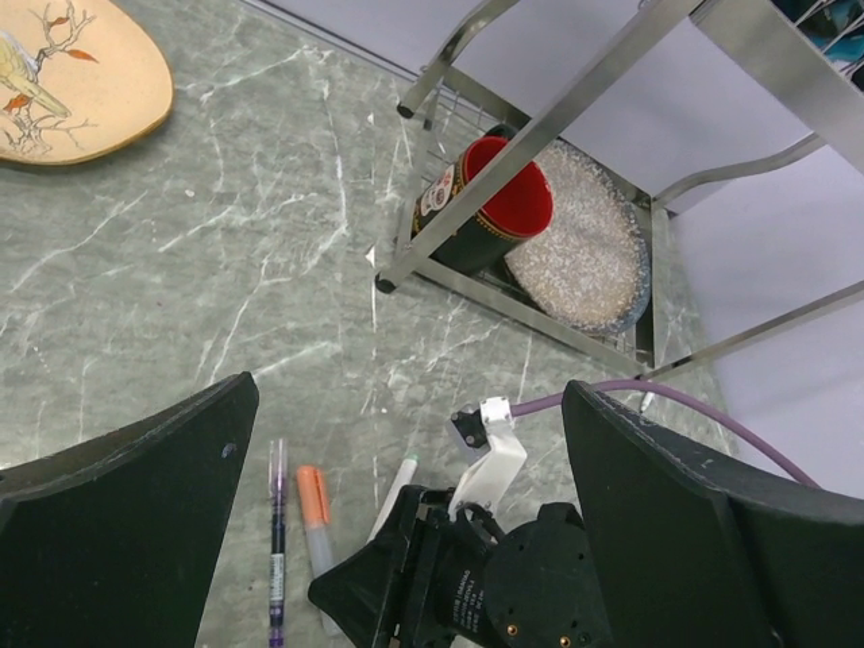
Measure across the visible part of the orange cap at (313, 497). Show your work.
Actual size ≈ 4.2 cm
Endpoints: (308, 466), (318, 523)
Apparent size = sqrt((318 - 308)^2 + (523 - 466)^2) = 58 px
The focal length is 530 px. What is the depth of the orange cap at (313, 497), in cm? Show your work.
Depth = focal length * actual size / apparent size = 530 * 4.2 / 58 = 38.4 cm
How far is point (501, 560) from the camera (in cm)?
23.4
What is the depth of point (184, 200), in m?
0.455
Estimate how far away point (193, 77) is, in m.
0.513
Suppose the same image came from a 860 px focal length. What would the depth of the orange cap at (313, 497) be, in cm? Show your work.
Depth = focal length * actual size / apparent size = 860 * 4.2 / 58 = 62.3 cm
